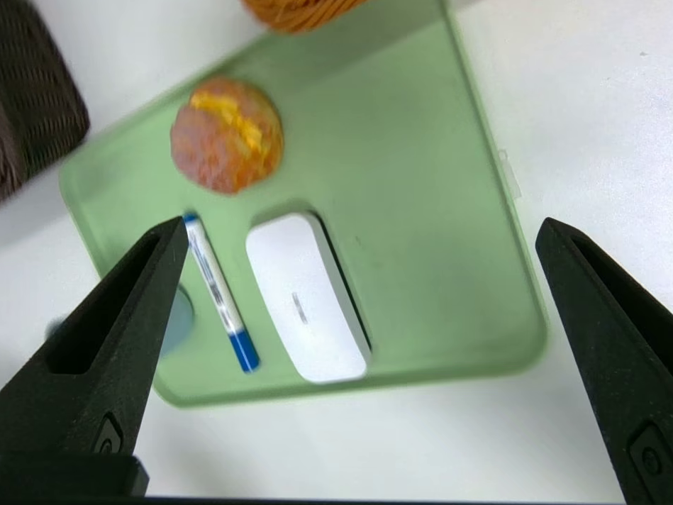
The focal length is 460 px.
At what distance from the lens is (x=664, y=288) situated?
10.51 inches

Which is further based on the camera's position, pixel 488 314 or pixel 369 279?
pixel 369 279

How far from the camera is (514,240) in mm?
290

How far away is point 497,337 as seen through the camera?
1.030 ft

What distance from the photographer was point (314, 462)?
42.2 centimetres

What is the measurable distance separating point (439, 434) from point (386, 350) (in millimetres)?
79

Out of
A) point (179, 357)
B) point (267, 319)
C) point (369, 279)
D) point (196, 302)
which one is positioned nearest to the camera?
point (369, 279)

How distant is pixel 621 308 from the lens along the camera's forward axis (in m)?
0.092

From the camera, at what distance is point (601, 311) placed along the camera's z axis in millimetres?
90

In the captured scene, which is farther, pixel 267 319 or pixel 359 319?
pixel 267 319

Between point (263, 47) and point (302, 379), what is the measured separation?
10.38 inches

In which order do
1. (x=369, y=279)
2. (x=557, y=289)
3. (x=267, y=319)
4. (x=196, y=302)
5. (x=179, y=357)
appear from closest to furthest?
(x=557, y=289), (x=369, y=279), (x=267, y=319), (x=196, y=302), (x=179, y=357)

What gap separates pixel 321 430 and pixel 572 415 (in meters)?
0.202

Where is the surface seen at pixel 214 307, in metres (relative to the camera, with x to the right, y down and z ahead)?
(-0.111, 0.050, 0.411)

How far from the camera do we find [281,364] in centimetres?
39.9

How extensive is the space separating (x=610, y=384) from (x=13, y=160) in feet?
1.239

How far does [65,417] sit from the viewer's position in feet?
0.208

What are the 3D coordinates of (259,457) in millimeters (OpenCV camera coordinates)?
(-76, 203, 450)

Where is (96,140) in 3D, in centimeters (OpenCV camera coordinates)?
(-21.3, -9.9, 39.9)

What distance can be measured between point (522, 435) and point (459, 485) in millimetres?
74

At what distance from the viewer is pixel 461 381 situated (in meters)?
0.336

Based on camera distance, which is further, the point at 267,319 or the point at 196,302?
the point at 196,302

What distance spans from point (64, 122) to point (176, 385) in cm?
27.0
